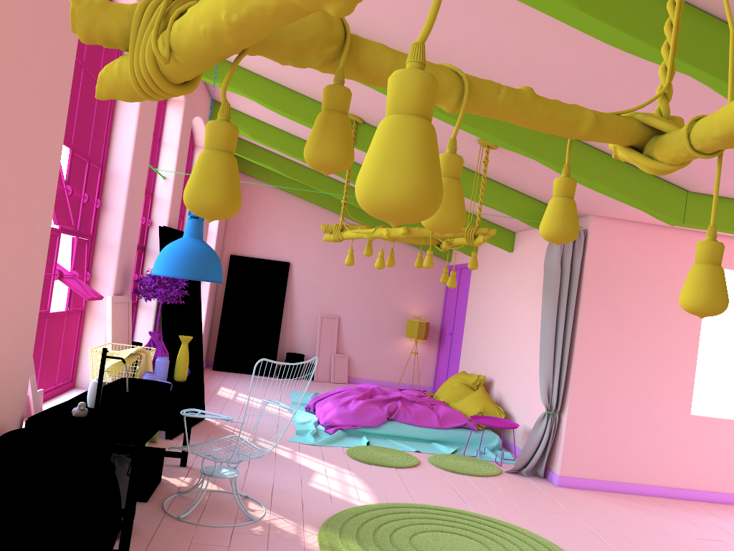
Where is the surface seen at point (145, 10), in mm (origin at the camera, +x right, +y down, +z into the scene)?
(-424, -522, 1220)

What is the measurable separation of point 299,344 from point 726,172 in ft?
29.6

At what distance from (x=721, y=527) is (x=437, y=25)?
17.5ft

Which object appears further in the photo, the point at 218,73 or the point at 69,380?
the point at 218,73

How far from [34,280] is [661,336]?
20.1 feet

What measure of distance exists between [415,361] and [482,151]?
723 centimetres

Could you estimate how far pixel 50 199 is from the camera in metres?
3.57

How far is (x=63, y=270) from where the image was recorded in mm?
4674

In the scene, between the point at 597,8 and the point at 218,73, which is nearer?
the point at 597,8

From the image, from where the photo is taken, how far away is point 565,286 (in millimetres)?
6869

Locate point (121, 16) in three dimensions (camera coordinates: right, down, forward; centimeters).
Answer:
(-48, -52, 124)

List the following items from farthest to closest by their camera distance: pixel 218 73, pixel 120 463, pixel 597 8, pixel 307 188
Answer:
pixel 307 188, pixel 218 73, pixel 120 463, pixel 597 8

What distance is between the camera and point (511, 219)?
847 cm

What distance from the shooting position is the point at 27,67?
3075mm

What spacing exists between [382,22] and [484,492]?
4.36 meters

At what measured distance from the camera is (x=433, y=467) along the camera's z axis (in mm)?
6899

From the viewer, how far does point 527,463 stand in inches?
283

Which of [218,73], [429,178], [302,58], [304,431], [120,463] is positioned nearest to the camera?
[429,178]

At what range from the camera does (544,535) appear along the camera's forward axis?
518 cm

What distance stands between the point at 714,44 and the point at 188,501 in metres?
4.52

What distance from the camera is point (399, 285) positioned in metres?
12.7

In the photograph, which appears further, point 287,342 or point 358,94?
point 287,342

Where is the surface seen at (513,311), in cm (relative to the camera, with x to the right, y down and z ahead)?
(203, 40, 881)
